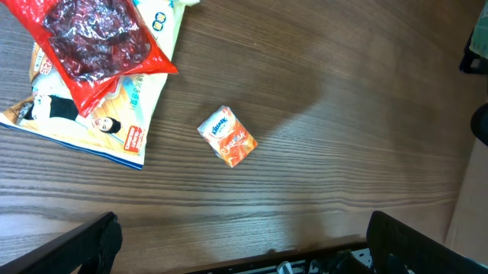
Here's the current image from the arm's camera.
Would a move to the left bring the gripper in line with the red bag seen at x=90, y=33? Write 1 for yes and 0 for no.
1
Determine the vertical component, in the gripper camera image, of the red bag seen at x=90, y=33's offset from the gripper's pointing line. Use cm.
5.9 cm up
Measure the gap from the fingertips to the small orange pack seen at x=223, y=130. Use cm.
Approx. 23.9 cm
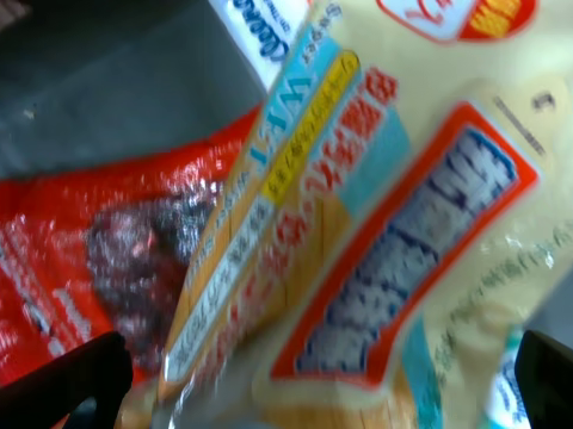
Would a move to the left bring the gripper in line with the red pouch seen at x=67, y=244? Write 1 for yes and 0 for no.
1
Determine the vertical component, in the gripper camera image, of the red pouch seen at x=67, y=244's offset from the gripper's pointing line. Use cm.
0.1 cm up
